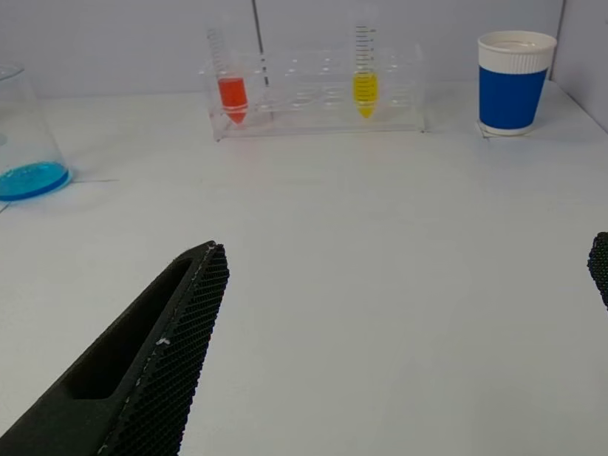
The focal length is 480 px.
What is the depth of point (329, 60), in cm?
65.5
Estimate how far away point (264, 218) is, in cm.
40.3
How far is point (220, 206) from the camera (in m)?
0.421
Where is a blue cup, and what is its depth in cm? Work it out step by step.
Position in the image: (517, 52)
Edge pixels: (517, 30), (517, 134)
Size in the image = 134 - 30 = 104 px
True size: about 10.8 cm
Distance from the camera = focal length * true size / size in the image = 480 * 10.8 / 104 = 49.8 cm
